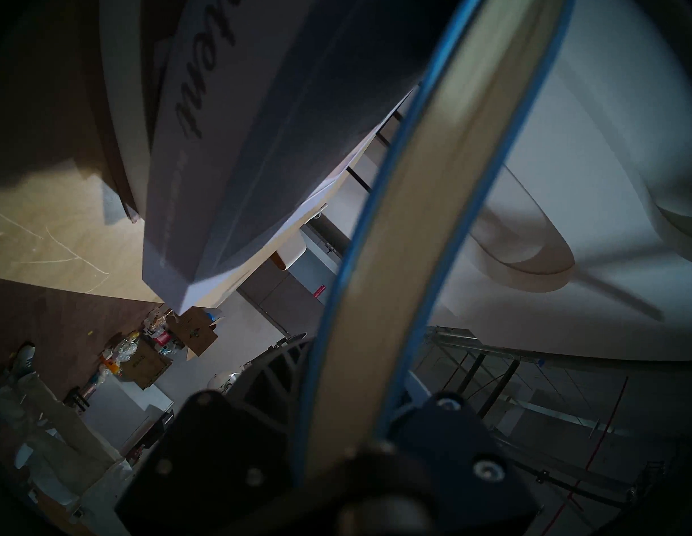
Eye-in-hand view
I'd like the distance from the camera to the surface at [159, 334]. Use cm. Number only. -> 310.0
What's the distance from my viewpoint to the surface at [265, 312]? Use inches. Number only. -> 165.8
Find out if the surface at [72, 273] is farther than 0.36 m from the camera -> no
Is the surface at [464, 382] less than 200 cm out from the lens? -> no
